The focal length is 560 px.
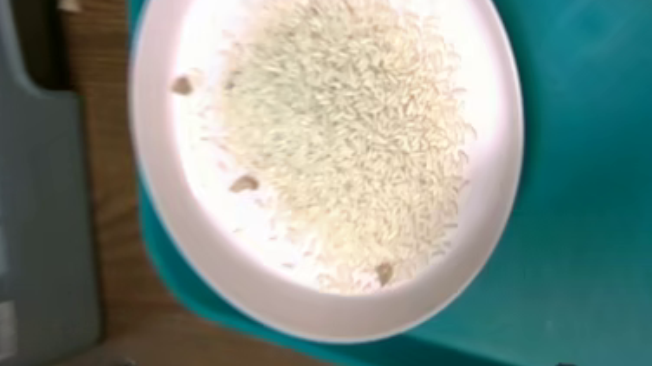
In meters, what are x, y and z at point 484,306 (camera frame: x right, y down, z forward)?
(0.065, 0.050, 0.227)

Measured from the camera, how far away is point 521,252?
21.5 centimetres

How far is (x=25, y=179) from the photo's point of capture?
30.9 centimetres

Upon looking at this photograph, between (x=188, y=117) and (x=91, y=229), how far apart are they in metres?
0.11

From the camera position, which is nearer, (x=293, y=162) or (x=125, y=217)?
(x=293, y=162)

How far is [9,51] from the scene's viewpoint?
29.3 cm

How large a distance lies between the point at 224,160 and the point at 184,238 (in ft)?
0.14

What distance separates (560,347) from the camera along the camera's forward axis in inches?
8.44

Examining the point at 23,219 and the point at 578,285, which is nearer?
the point at 578,285

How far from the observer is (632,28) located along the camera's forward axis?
0.18m

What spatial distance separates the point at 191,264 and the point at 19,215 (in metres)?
0.11

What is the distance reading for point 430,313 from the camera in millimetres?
218

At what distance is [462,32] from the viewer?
0.20 m

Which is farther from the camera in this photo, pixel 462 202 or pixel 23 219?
pixel 23 219

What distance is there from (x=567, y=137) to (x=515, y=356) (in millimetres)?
91

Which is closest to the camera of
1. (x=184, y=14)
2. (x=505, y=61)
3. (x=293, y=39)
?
(x=505, y=61)

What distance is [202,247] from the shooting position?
0.922ft

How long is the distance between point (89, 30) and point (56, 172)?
8.2 centimetres

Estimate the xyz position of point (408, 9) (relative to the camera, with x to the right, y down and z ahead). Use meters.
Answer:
(0.032, -0.066, 0.214)

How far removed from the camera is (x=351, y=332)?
24.1 centimetres

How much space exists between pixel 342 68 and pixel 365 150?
0.03 m

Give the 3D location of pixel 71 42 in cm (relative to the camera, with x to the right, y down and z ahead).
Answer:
(-14.5, -8.0, 32.4)

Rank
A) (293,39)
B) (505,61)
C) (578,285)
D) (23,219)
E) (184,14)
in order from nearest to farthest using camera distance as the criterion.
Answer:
(505,61) → (578,285) → (293,39) → (184,14) → (23,219)
